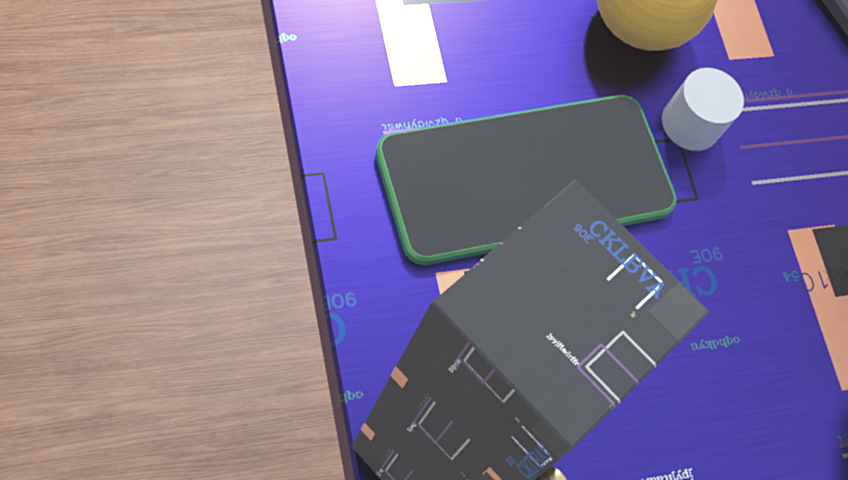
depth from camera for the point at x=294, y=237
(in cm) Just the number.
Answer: 142.5
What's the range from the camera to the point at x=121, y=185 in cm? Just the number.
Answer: 140.9
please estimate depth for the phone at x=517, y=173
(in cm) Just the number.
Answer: 60.0
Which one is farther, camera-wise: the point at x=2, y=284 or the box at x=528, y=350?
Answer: point at x=2, y=284
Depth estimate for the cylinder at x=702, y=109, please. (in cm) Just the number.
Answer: 61.1
